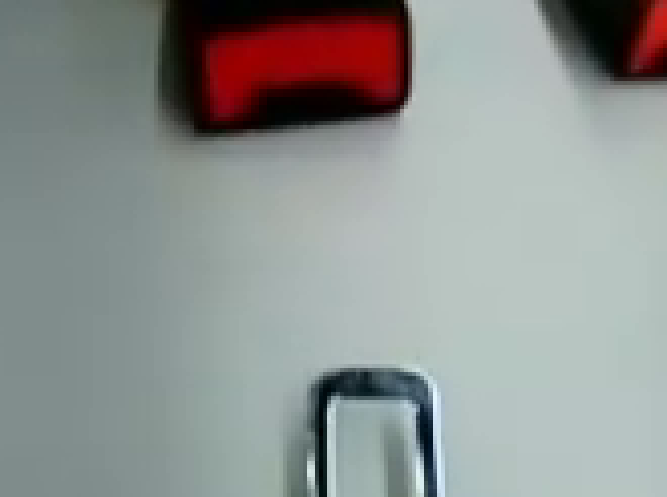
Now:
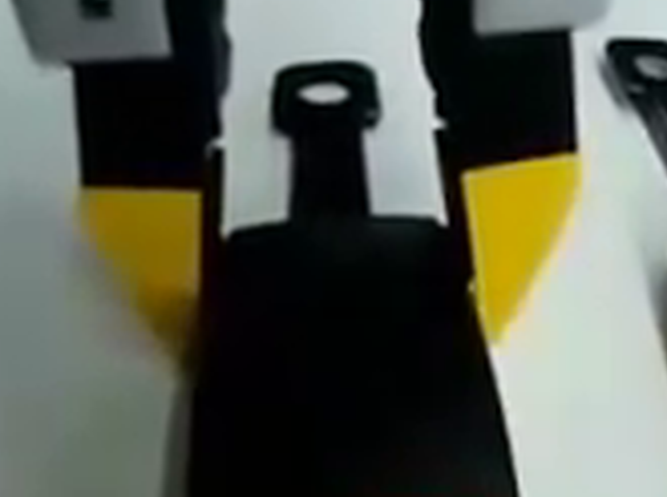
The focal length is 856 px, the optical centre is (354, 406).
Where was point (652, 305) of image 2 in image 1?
out of view
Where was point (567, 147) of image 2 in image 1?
out of view
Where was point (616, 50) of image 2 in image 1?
out of view
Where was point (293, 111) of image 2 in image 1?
out of view
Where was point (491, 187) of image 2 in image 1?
out of view
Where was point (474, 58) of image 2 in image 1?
out of view
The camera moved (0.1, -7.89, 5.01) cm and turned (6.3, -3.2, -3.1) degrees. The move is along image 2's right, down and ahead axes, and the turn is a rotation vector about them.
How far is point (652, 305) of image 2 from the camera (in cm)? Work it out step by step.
In image 1: out of view, so can't triangulate
Estimated depth ≈ 18.4 cm
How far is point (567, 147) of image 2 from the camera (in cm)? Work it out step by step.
In image 1: out of view, so can't triangulate
Estimated depth ≈ 13.5 cm
